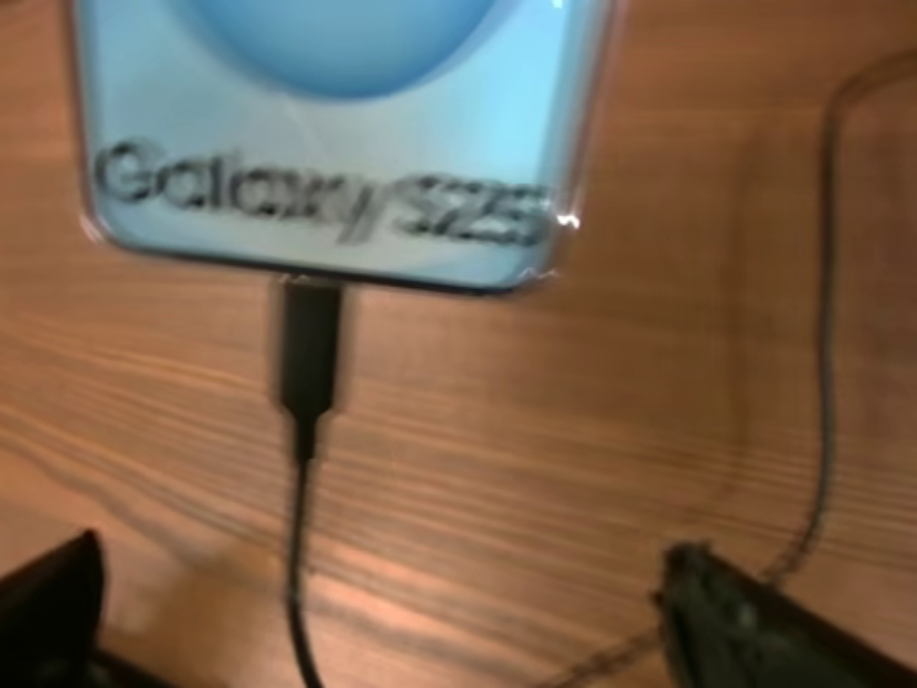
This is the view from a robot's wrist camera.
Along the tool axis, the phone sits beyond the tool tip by 0.7 inches.
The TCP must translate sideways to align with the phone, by 0.3 inches left.
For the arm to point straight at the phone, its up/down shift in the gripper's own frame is 2.4 inches up.
